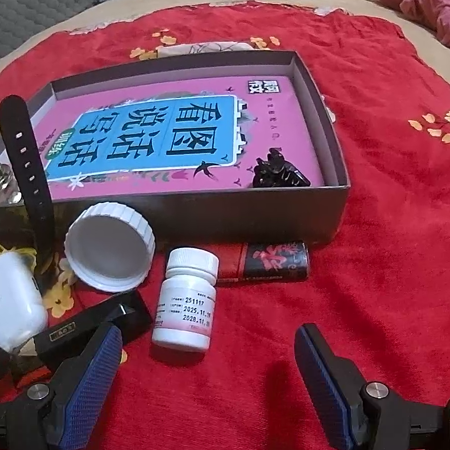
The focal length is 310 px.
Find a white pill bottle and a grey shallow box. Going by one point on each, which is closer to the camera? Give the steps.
White pill bottle: pixel (184, 320), depth ≈ 13.4 cm
Grey shallow box: pixel (279, 213), depth ≈ 16.2 cm
Compare the depths: 13.4 < 16.2
Closer: white pill bottle
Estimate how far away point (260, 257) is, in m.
0.169
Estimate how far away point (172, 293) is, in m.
0.141
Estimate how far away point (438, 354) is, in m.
0.121
